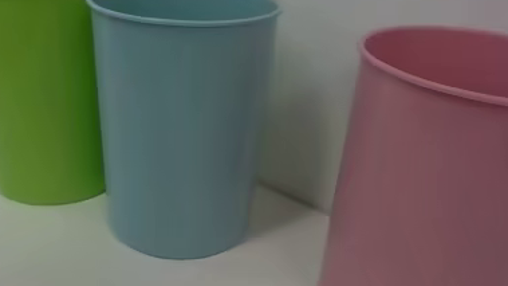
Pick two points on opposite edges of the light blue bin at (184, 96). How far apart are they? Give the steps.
Real size ≈ 14.1 cm
Edge pixels: (102, 120), (262, 120)
Size in pixels = 262 − 102 = 160 px
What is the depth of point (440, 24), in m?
0.434
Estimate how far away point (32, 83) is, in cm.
49.5
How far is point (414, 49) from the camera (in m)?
0.396
